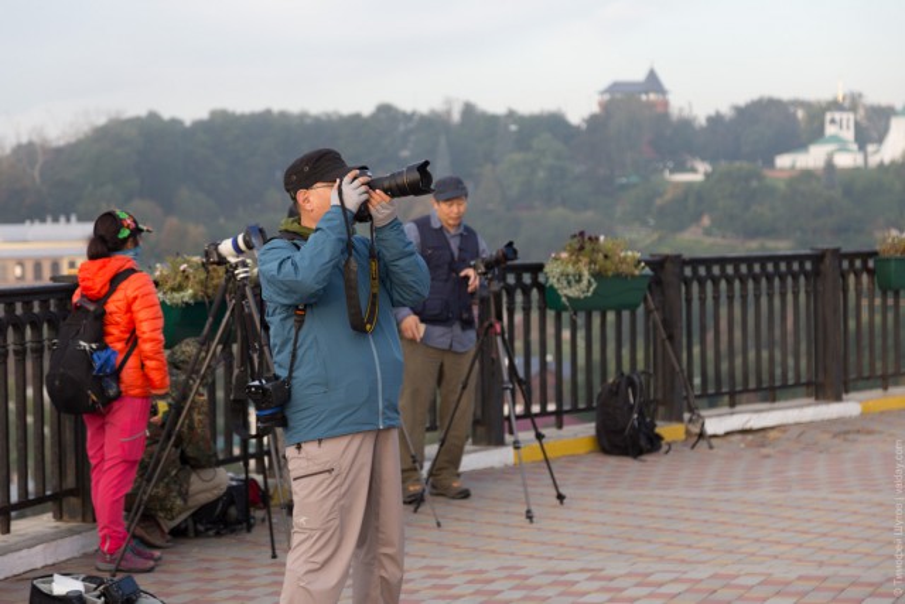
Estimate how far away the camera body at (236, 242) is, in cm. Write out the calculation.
Opposite edges: (203, 260), (265, 232)
True size ~ 30.5 cm
Apparent size = sqrt((265 - 203)**2 + (260 - 232)**2) = 68 px
Focal length ~ 1410 px
Distance from the camera = focal length * true size / apparent size = 1410 * 30.5 / 68 = 632.4 cm
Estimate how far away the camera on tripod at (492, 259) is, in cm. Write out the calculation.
Opposite edges: (475, 271), (516, 248)
True size ~ 26.2 cm
Apparent size = sqrt((516 - 475)**2 + (271 - 248)**2) = 47 px
Distance from the camera = focal length * true size / apparent size = 1410 * 26.2 / 47 = 786.0 cm
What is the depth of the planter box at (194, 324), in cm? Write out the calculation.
Opposite edges: (161, 307), (225, 307)
True size ~ 33.8 cm
Apparent size = 225 - 161 = 64 px
Distance from the camera = focal length * true size / apparent size = 1410 * 33.8 / 64 = 744.7 cm
